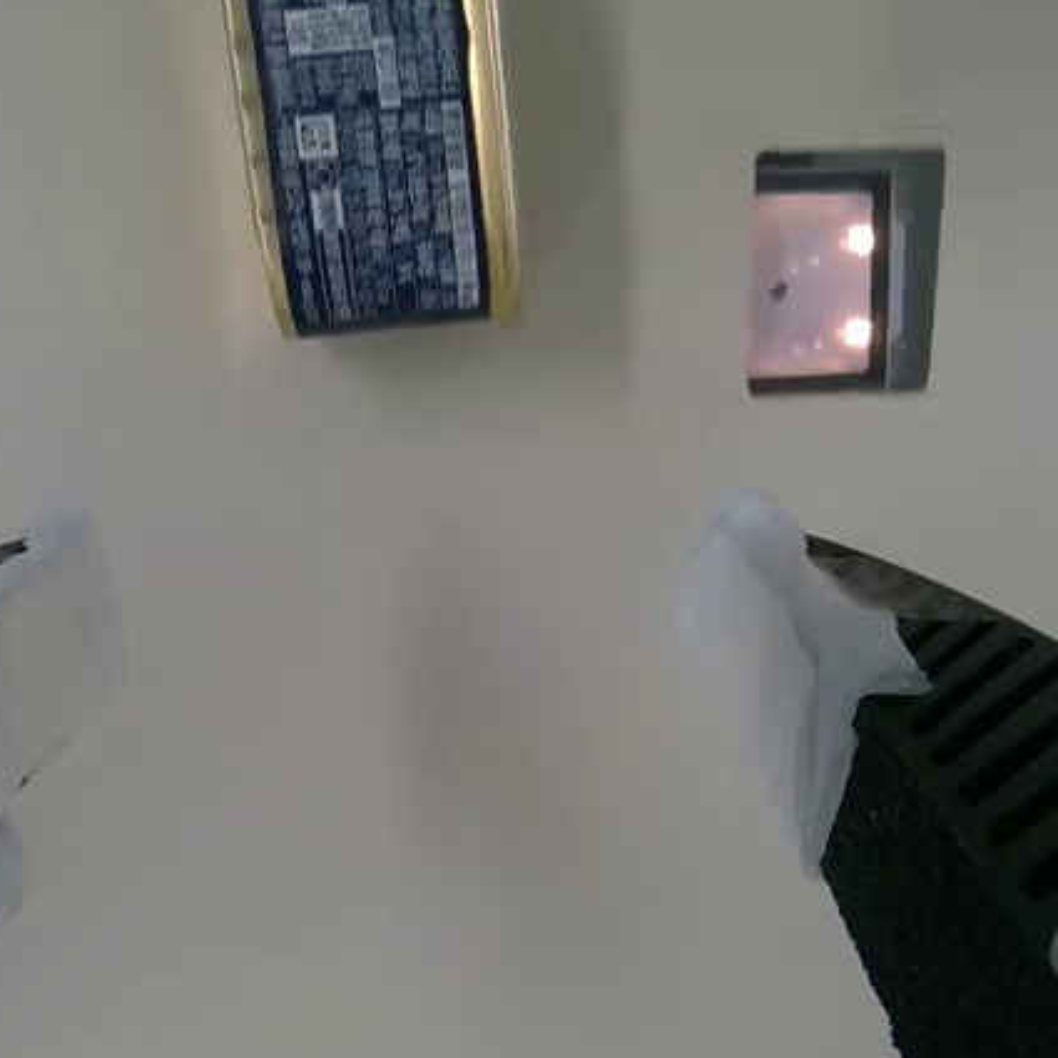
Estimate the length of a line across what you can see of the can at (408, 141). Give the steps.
Physical size ≈ 4.8 cm
Endpoints: (246, 156), (506, 132)
Size in the image = √((506 - 246)² + (156 - 132)²) = 261 px
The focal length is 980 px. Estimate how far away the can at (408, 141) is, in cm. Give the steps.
Depth = focal length × physical size / size in the image = 980 × 4.8 / 261 = 18.0 cm
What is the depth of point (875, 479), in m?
0.267
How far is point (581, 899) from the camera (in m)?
0.285
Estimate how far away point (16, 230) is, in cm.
22.3
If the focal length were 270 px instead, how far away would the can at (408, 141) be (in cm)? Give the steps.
Depth = focal length × physical size / size in the image = 270 × 4.8 / 261 = 5.0 cm
